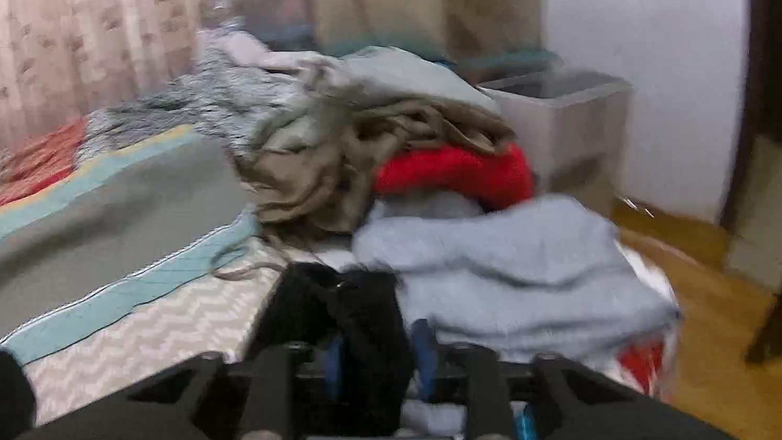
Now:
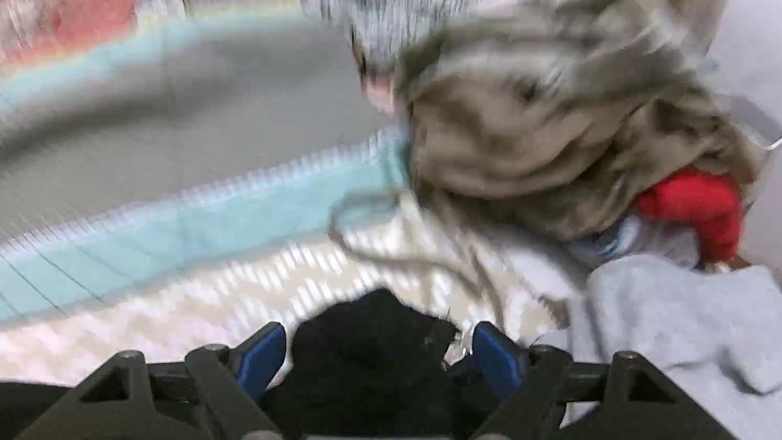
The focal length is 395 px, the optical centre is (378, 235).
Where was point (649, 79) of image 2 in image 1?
[347, 111]
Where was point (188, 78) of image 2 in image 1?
[122, 200]
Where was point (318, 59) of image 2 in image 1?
[208, 168]
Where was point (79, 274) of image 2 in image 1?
[70, 326]
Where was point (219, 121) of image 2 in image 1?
[147, 225]
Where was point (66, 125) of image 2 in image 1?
[44, 246]
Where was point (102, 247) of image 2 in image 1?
[83, 310]
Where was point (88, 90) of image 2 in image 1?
[55, 219]
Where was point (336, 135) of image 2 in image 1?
[220, 216]
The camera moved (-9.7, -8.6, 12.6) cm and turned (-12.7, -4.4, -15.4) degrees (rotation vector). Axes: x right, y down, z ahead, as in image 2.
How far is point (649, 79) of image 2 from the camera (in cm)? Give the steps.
Match in image 1: (347, 111)
Lens distortion: too large to triangulate
Estimated depth ≈ 14.5 cm
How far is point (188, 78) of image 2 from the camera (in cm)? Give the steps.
Match in image 1: (122, 200)
Lens distortion: too large to triangulate
Estimated depth ≈ 34.8 cm
